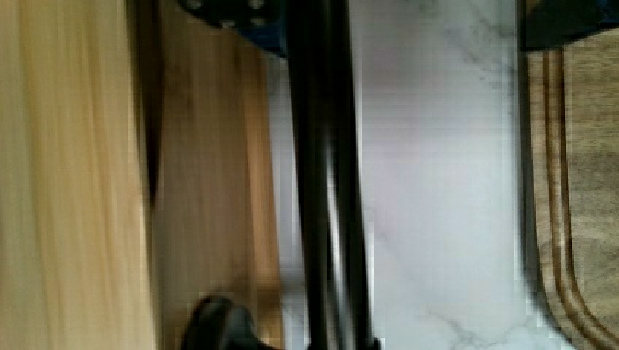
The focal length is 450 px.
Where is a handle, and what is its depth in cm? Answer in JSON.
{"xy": [326, 181], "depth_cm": 14.3}
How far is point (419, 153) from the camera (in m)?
0.225
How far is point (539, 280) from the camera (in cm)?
20.4
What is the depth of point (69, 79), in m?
0.112
